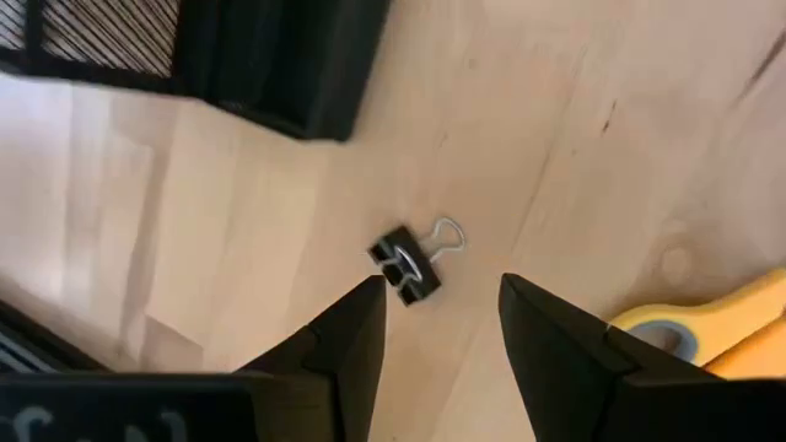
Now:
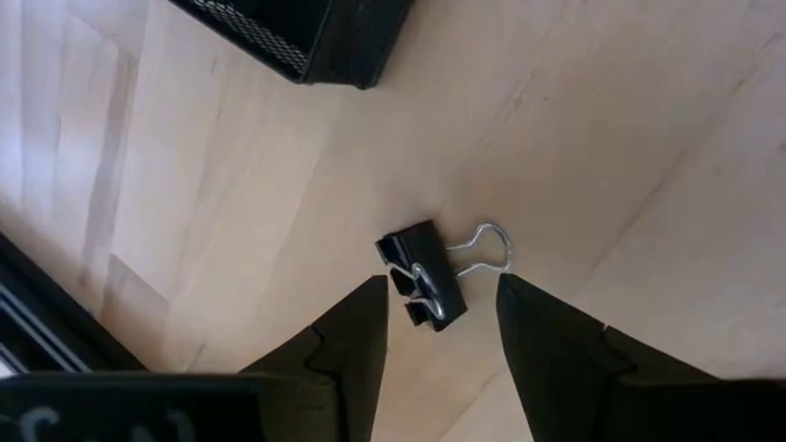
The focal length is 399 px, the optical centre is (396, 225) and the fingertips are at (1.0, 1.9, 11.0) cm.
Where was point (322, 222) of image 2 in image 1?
[324, 245]
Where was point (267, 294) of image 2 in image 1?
[287, 314]
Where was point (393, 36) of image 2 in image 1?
[358, 107]
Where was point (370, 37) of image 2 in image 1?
[343, 109]
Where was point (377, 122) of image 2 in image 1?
[355, 165]
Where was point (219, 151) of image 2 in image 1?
[239, 209]
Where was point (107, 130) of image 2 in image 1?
[143, 214]
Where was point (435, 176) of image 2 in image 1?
[401, 194]
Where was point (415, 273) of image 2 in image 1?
[398, 263]
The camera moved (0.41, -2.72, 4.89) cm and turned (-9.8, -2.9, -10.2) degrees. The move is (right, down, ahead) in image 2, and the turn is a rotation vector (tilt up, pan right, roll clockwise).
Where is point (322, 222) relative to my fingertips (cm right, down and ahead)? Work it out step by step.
Same point in image 1: (324, 245)
Lens distortion: small
With the camera's turn undone = (324, 245) rotated by (9.8, 2.9, 10.2) degrees = (348, 166)
Disparity in y = 166 - 222 = -56 px
Pixels from centre = 166 - 225 = -59 px
Depth = (focal length · move down - pixels from centre · move ahead) / disparity = (399 · (-2.72) - (-59) · 4.89) / (-56) = (-1085.28 - (-288.51)) / (-56) = -796.77 / (-56) = 14.2 cm
Right of the camera = (x - centre x) · depth / focal length = (322 - 396) · 14.2 / 399 = -2.6 cm
Down from the camera = (y - centre y) · depth / focal length = (222 - 225) · 14.2 / 399 = -0.1 cm
Offset = (right, down, depth) - fingertips = (-2.6, -0.1, 14.2) - (1.0, 1.9, 11.0) = (-3.6, -2.0, 3.2) cm
Would the fingertips close on that exact spot? no
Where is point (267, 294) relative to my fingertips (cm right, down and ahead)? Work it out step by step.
Same point in image 1: (287, 314)
Lens distortion: small
With the camera's turn undone = (287, 314) rotated by (9.8, 2.9, 10.2) degrees = (303, 226)
Disparity in y = 226 - 294 = -68 px
Pixels from centre = 226 - 225 = 1 px
Depth = (focal length · move down - pixels from centre · move ahead) / disparity = (399 · (-2.72) - 1 · 4.89) / (-68) = (-1085.28 - 4.89) / (-68) = -1090.17 / (-68) = 16.0 cm
Right of the camera = (x - centre x) · depth / focal length = (267 - 396) · 16.0 / 399 = -5.2 cm
Down from the camera = (y - centre y) · depth / focal length = (294 - 225) · 16.0 / 399 = 2.8 cm
Offset = (right, down, depth) - fingertips = (-5.2, 2.8, 16.0) - (1.0, 1.9, 11.0) = (-6.2, 0.9, 5.0) cm
Would the fingertips close on that exact spot? no
